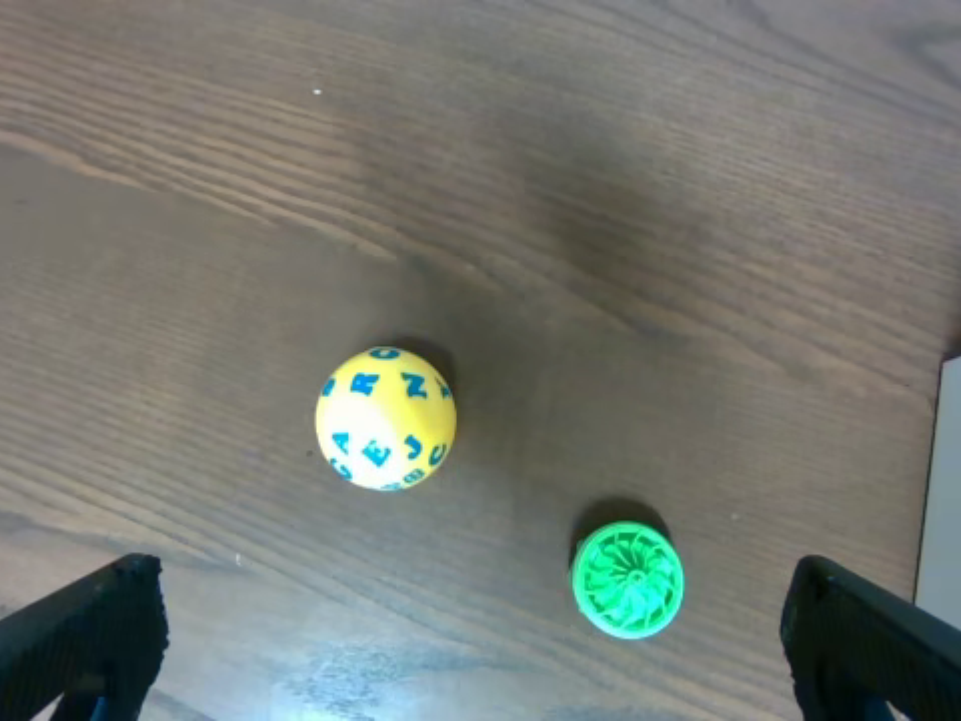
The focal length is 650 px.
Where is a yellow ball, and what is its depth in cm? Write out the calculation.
Position in the image: (387, 407)
Opposite edges: (386, 347), (386, 489)
Size in pixels = 489 - 347 = 142 px
Actual size: about 6.4 cm
Distance from the camera = focal length * actual size / size in pixels = 650 * 6.4 / 142 = 29.3 cm
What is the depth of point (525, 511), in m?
0.333
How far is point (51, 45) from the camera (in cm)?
40.5
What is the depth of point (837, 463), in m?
0.343
